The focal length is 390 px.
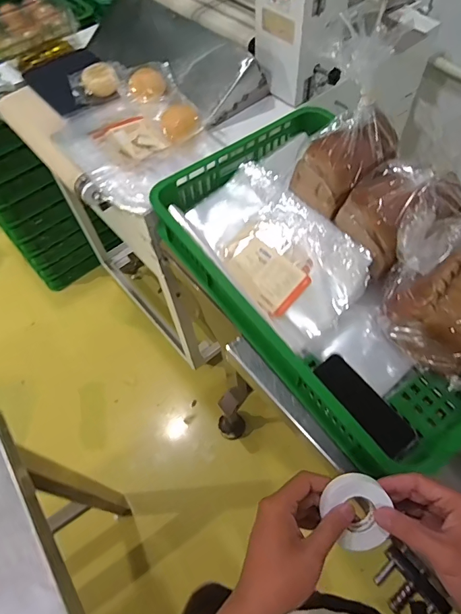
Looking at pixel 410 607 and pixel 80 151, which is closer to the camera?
pixel 410 607

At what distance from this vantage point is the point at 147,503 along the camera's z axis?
136.7 centimetres

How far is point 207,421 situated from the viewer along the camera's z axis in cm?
147.5

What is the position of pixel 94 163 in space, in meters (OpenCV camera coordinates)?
(-0.265, -0.280, 0.768)

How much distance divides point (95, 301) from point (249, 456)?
0.983 m

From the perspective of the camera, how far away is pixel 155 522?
4.426 feet

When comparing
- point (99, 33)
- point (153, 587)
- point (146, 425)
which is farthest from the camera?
point (146, 425)

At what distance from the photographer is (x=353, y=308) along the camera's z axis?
0.646m

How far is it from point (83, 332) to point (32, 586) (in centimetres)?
131.1

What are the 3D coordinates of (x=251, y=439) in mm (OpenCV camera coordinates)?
(77, 482, 1435)

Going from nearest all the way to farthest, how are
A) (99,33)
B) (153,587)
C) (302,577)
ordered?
1. (302,577)
2. (99,33)
3. (153,587)

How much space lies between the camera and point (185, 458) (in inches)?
56.54

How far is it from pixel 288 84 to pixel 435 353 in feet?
2.079

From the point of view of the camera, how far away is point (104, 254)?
171.5cm

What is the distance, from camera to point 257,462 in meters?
1.411

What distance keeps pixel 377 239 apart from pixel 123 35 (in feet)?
2.985

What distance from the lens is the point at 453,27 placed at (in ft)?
4.402

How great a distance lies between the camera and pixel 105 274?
1.875 meters

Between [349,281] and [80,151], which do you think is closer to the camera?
[349,281]

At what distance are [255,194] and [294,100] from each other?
0.313 m

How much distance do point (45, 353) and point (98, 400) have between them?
0.354 meters

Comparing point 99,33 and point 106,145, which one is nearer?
point 106,145

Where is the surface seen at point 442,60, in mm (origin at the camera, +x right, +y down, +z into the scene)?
(674, -786, 1253)
